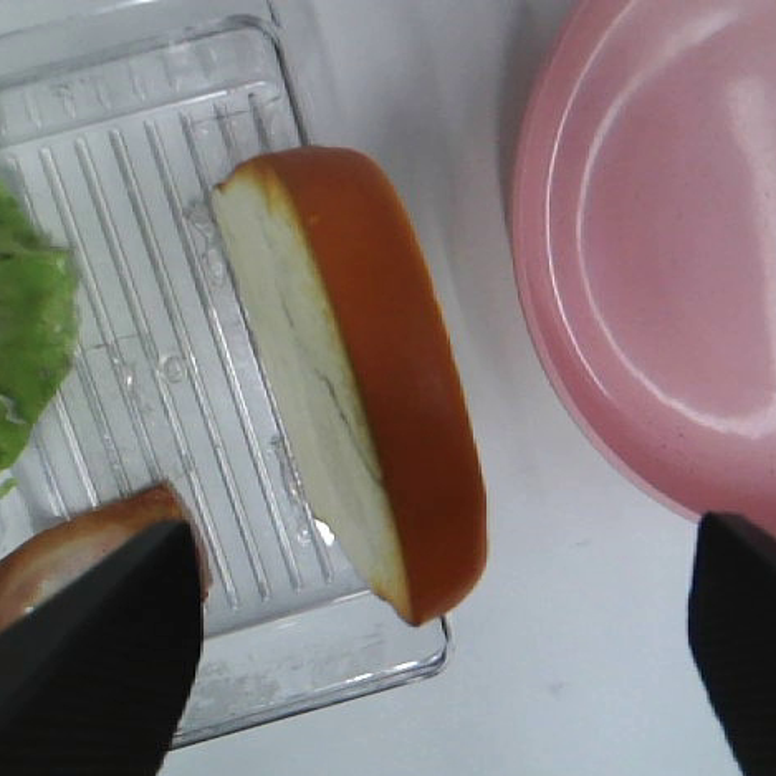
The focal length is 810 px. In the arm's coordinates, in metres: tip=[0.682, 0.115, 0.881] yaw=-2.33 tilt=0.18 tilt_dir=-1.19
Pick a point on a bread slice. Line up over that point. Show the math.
Bread slice: at (331, 273)
Spot straight below the gripper: (432, 520)
Offset right in the picture ≈ -0.017 m
Offset up in the picture ≈ 0.041 m
Picture right, in the arm's axes = (cos(yaw), sin(yaw)) = (cos(-2.33), sin(-2.33)) = (-0.688, -0.725)
Picture up, in the arm's axes = (-sin(yaw), cos(yaw)) = (0.725, -0.688)
Move = offset right * picture right + offset up * picture up = -0.017 * (-0.688, -0.725) + 0.041 * (0.725, -0.688) = (0.041, -0.016) m
Goal = tip + move = (0.682, 0.115) + (0.041, -0.016) = (0.723, 0.099) m
Length of the move = sqrt(0.041^2 + (-0.016)^2) = 0.044 m
Lined up before the move (within 0.02 m)? 0.044 >= 0.02, so no
